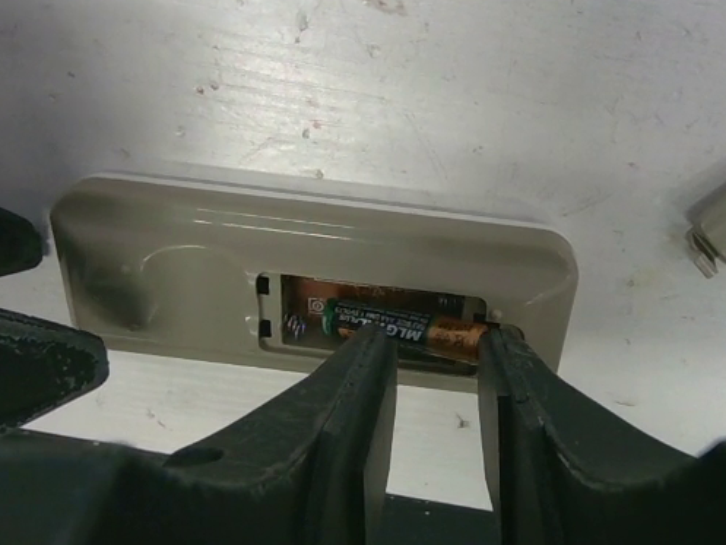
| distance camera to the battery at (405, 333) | 16 centimeters |
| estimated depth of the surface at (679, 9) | 13 centimeters |
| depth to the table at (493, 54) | 14 centimeters |
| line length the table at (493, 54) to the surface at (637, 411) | 12 centimeters |
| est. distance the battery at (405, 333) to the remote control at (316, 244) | 3 centimeters |
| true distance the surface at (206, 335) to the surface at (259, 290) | 2 centimeters |
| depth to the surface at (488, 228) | 15 centimeters |
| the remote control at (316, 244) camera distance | 15 centimeters |
